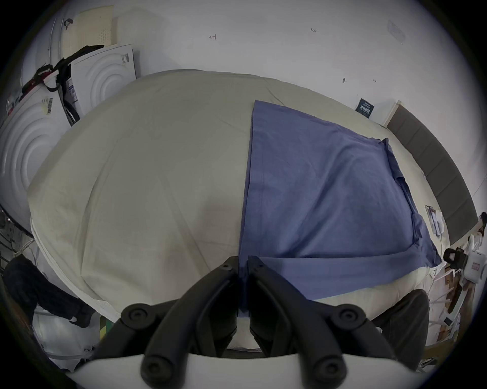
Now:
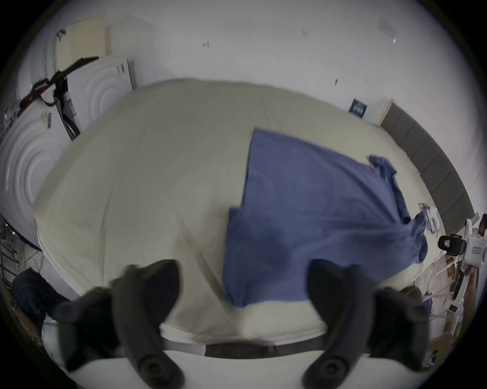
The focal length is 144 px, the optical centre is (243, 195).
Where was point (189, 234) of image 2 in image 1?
[183, 221]
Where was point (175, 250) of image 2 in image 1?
[166, 239]
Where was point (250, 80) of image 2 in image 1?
[256, 73]
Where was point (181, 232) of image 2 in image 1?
[174, 218]
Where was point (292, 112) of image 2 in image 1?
[299, 103]
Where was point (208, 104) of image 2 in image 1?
[212, 91]
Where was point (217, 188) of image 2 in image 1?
[218, 171]
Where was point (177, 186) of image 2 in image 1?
[173, 168]
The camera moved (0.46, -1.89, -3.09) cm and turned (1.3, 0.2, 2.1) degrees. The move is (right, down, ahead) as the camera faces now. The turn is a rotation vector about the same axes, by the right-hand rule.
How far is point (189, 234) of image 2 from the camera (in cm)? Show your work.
Match in image 1: (183, 221)
Lens distortion: small
Without the rotation = (183, 221) rotated by (-1.3, -0.2, -2.1) degrees = (183, 227)
Shift in y = 227 - 234 = -7 px, too small to triangulate
Estimated depth ≈ 20.0 cm
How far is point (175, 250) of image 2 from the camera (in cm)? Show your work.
Match in image 1: (166, 239)
Lens distortion: too large to triangulate
Estimated depth ≈ 18.4 cm
